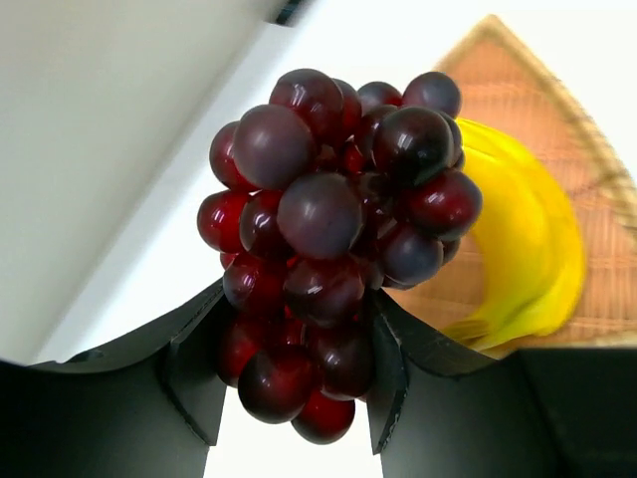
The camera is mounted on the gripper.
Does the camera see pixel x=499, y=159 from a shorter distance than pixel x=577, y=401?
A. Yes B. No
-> B.
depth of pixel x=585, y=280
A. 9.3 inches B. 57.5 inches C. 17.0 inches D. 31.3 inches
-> A.
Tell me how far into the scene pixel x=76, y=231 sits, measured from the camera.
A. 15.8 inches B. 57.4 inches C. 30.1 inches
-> A.
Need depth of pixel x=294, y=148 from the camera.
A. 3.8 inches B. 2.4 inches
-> A.
